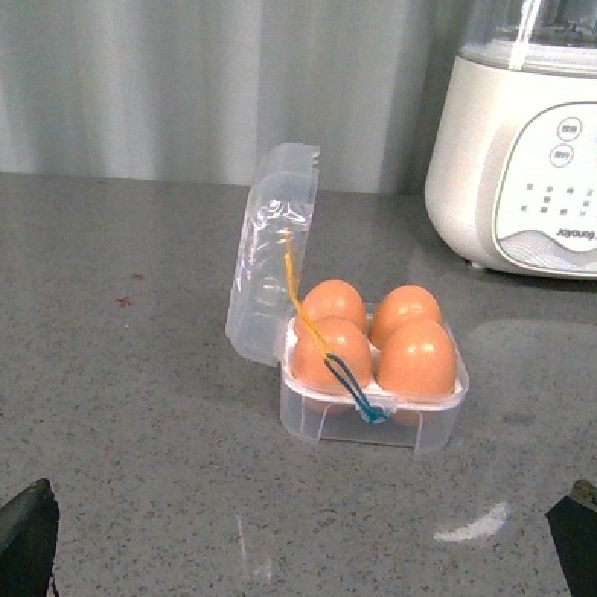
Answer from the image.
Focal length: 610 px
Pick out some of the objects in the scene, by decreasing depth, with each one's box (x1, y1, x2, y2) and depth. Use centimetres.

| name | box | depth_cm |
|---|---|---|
| brown egg | [370, 285, 443, 349] | 34.8 |
| brown egg | [295, 279, 366, 338] | 34.6 |
| brown egg | [291, 317, 372, 394] | 31.4 |
| brown egg | [376, 320, 457, 397] | 31.1 |
| clear plastic egg carton | [225, 143, 469, 452] | 27.4 |

